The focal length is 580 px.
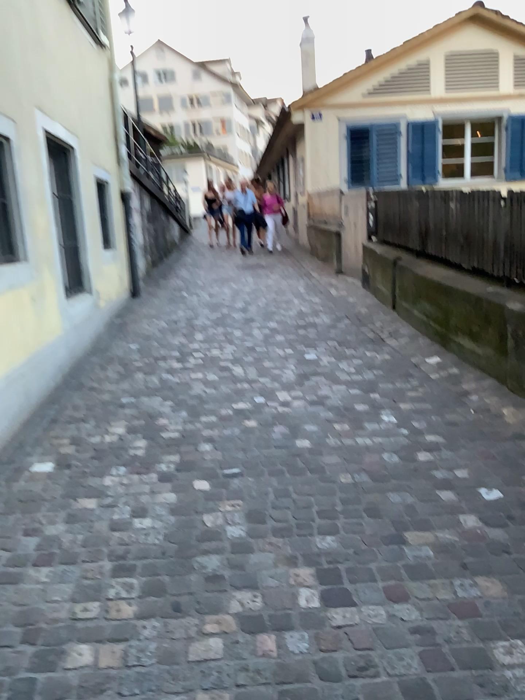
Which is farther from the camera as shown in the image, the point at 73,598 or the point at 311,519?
the point at 311,519

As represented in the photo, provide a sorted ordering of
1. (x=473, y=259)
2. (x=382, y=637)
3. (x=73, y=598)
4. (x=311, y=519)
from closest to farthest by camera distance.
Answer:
(x=382, y=637), (x=73, y=598), (x=311, y=519), (x=473, y=259)

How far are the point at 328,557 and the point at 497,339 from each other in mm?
2406

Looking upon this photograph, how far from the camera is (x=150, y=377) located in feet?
14.7

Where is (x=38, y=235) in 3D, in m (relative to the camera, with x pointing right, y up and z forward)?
(-1.52, 0.73, 3.95)

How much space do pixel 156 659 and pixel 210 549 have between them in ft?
1.87

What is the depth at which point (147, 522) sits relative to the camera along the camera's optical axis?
2.47 m

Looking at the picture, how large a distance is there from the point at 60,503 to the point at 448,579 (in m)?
1.69

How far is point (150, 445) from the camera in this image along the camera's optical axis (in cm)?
324

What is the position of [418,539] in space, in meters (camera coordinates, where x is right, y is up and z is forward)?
(0.63, -0.79, 2.33)

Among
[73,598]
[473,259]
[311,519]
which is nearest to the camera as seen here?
[73,598]

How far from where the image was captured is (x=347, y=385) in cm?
422

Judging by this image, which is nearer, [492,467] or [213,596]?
[213,596]

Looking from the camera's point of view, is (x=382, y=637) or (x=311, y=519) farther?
(x=311, y=519)

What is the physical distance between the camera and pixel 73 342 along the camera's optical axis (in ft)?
15.0

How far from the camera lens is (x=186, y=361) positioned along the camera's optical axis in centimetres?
490

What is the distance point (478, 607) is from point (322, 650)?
0.57 m

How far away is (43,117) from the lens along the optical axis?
14.2ft

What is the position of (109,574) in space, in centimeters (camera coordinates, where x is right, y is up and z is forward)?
(-56, -85, 213)

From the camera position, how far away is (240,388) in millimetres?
4176

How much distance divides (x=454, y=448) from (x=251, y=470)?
1113 mm

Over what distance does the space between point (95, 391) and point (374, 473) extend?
2215mm

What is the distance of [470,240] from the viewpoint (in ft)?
14.6
